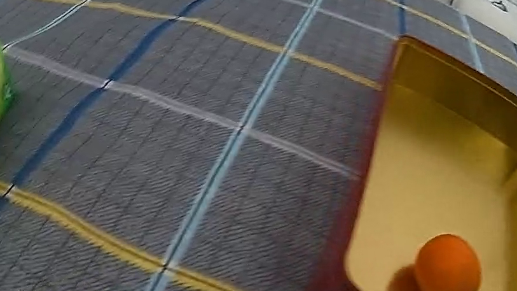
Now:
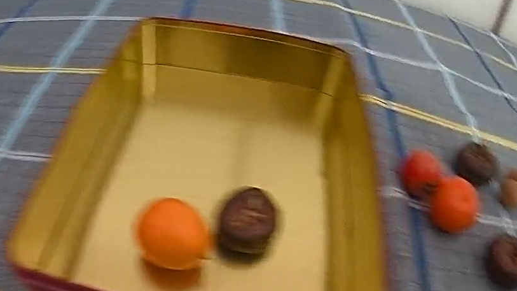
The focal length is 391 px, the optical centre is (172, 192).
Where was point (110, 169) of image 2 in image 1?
[370, 184]
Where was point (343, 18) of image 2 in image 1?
out of view
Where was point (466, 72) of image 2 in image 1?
out of view
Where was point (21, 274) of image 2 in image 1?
out of view
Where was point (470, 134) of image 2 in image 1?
out of view
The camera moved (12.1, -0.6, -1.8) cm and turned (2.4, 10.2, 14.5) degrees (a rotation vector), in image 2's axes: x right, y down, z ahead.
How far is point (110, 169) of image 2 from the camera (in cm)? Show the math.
In image 1: (370, 184)
Lens distortion: too large to triangulate
Depth by eye: about 26.1 cm
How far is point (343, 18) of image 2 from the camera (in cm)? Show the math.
In image 1: out of view, so can't triangulate
Depth by eye: about 42.2 cm
